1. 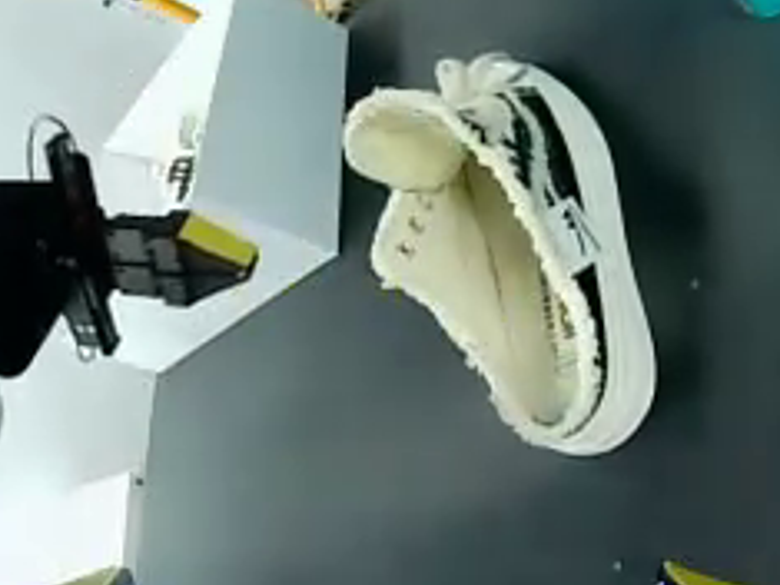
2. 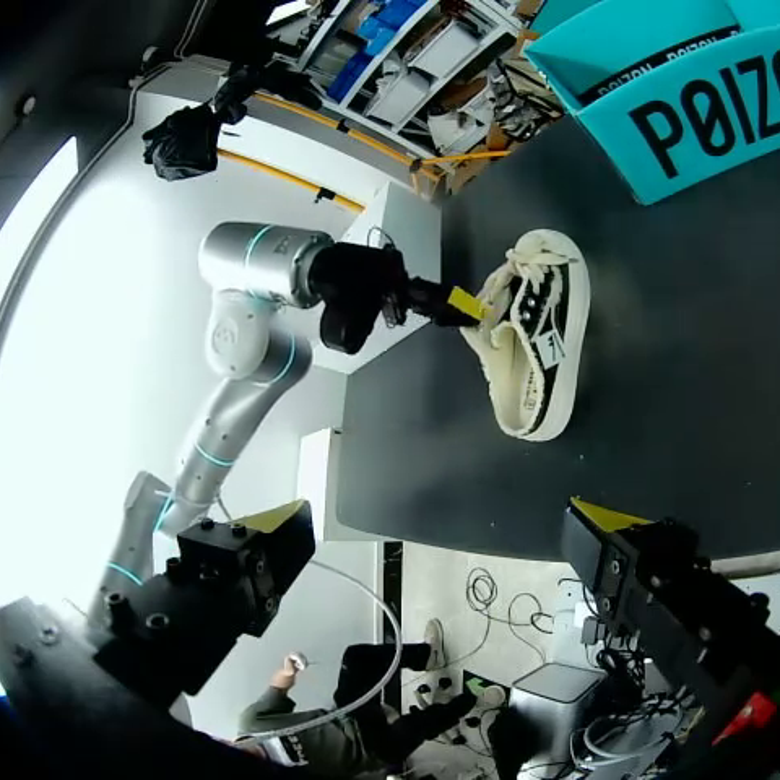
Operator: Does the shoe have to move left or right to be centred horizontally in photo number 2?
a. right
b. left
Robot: b.
